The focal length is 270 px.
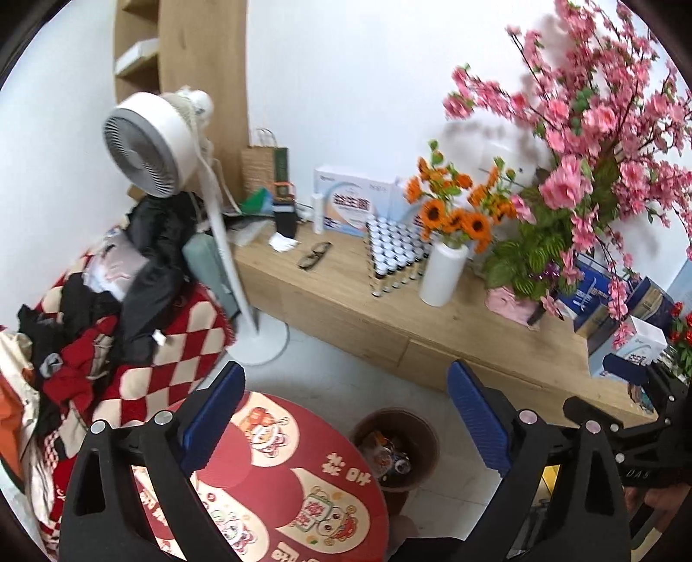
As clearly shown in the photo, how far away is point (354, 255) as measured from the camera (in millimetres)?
887

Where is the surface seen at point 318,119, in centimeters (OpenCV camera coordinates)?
(-9.4, -59.7, 80.8)

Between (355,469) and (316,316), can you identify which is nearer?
(355,469)

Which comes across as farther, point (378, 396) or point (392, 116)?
point (378, 396)

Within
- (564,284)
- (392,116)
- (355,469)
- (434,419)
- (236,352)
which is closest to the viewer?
(355,469)

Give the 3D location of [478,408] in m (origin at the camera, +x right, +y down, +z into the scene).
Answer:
(0.052, 0.047, 0.085)

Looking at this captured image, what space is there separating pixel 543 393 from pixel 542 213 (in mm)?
552

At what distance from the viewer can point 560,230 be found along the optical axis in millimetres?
511

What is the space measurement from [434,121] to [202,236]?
0.843m

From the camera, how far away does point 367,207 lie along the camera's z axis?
2.811 ft

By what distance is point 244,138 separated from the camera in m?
0.948

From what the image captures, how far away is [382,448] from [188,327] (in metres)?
0.760

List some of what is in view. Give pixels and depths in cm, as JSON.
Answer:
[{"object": "bin", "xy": [396, 447], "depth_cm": 74.9}, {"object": "standing fan", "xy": [146, 151], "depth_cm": 37.2}]

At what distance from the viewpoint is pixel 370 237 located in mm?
800

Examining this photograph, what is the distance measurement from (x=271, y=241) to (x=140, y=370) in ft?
2.126

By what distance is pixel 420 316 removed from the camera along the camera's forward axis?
2.359 ft

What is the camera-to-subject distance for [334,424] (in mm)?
909

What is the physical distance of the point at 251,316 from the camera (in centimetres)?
103.7
